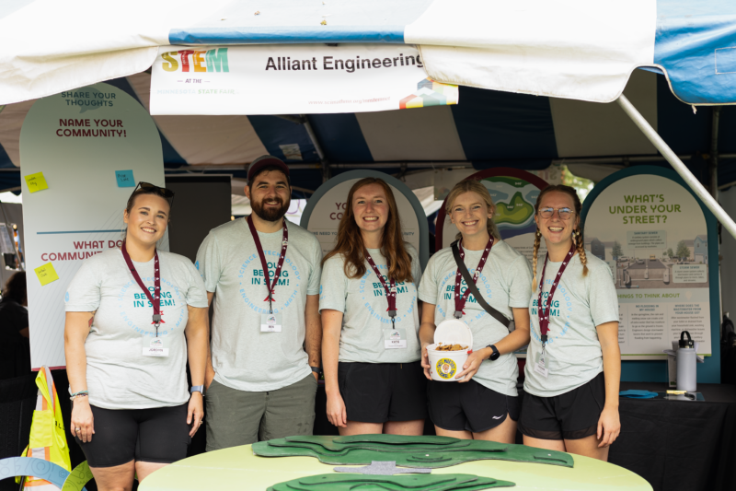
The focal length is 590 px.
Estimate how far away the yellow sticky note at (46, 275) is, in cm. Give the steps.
Opposite edges: (41, 265), (50, 282)
Real size ~ 9.3 cm
Size in the image = sqrt((50 - 41)**2 + (282 - 265)**2) = 19 px
Depth = focal length * real size / size in the image = 590 * 9.3 / 19 = 288.8 cm
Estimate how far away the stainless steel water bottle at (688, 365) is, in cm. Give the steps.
Opposite edges: (686, 330), (686, 391)
Real size ~ 32.2 cm
Size in the image = 391 - 330 = 61 px
Depth = focal length * real size / size in the image = 590 * 32.2 / 61 = 311.4 cm
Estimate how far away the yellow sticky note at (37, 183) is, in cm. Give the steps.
Opposite edges: (26, 185), (45, 179)
Real size ~ 9.3 cm
Size in the image = sqrt((45 - 26)**2 + (185 - 179)**2) = 20 px
Depth = focal length * real size / size in the image = 590 * 9.3 / 20 = 274.4 cm
